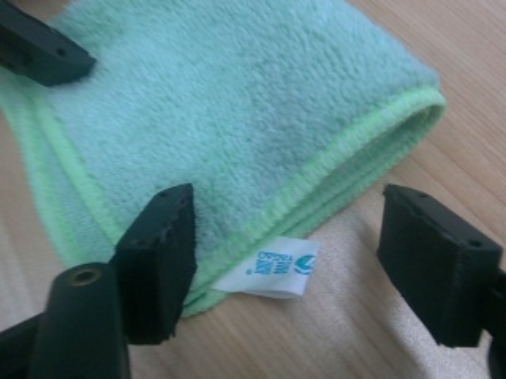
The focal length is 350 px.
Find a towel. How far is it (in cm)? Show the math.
Pixel: (241, 101)
Opposite edges: (24, 158), (400, 158)
Size in pixels = 400 - 24 = 376 px
Actual size: about 11.6 cm
Distance from the camera = focal length * actual size / size in pixels = 350 * 11.6 / 376 = 10.8 cm
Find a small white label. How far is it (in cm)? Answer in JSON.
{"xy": [269, 267], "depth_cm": 8.8}
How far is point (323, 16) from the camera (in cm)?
11.1
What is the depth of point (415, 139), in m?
0.098
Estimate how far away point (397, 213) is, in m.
0.082
